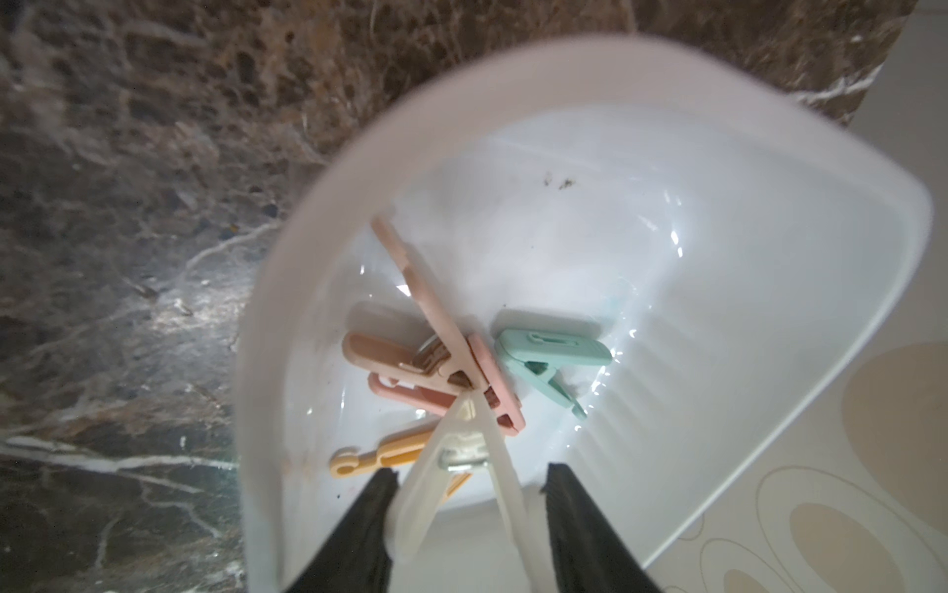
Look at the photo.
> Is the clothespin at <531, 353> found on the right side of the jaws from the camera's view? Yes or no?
Yes
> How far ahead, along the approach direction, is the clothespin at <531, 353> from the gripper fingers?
1.8 in
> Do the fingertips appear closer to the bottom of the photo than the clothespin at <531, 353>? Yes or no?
Yes
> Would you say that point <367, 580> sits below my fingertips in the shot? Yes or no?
Yes
